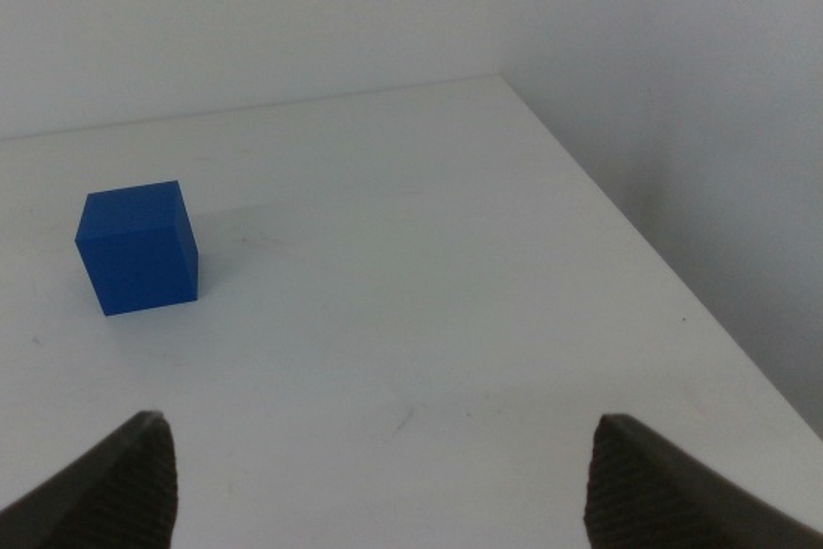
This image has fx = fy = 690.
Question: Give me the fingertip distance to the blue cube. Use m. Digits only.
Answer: 0.271

